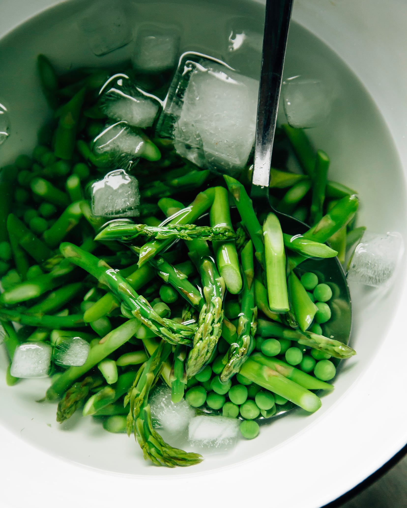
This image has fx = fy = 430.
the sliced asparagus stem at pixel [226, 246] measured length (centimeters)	4.3
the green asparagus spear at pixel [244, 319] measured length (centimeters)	5.6
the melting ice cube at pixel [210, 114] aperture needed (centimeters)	4.3
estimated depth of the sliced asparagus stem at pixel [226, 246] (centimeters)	17.3
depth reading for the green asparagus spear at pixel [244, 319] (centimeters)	16.8
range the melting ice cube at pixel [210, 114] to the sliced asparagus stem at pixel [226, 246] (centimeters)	5.6
